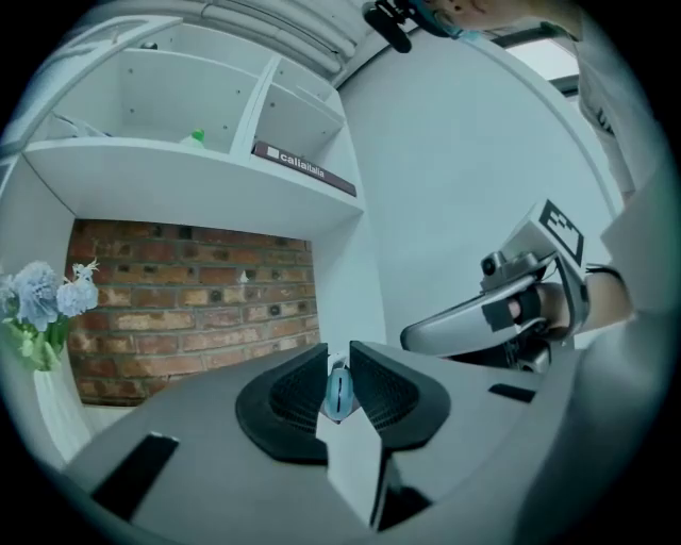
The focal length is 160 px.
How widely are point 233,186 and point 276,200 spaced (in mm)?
86

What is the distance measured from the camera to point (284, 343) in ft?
1.562

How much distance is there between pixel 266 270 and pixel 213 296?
176 mm

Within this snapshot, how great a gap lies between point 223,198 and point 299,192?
5.74 inches

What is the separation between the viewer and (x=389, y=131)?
67.6cm

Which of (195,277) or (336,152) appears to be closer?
(195,277)

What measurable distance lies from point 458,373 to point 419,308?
23.78 inches

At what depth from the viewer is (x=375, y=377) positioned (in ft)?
0.255

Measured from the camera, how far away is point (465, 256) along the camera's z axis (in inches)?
18.47

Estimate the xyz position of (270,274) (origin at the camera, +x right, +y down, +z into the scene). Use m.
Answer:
(-0.218, 0.027, 0.496)

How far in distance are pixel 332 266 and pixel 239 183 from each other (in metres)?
0.316

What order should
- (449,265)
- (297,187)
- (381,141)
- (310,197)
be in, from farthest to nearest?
(381,141)
(449,265)
(310,197)
(297,187)

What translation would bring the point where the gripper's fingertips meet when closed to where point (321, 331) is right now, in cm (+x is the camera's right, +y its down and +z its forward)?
(-6.1, 16.0, 38.5)

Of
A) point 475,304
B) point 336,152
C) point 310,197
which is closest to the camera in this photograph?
point 475,304

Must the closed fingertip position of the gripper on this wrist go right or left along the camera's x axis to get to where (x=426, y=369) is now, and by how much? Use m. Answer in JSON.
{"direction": "right", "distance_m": 0.032}

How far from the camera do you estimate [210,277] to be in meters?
0.372

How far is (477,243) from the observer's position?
0.440 m

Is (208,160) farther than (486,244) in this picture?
No

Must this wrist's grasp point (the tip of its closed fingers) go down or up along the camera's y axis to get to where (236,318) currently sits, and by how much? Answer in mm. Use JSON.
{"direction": "down", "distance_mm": 97}

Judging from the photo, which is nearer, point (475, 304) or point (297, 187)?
point (475, 304)

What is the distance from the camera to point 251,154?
0.203 metres

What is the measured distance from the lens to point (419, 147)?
0.573m

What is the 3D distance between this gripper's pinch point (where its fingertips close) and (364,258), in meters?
0.289

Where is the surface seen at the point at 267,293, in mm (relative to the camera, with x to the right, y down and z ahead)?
(-222, 87, 477)

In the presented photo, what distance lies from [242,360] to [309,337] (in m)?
0.234

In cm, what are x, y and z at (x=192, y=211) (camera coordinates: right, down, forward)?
(-30.7, -11.5, 25.8)

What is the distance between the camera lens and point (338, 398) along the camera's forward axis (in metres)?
0.094
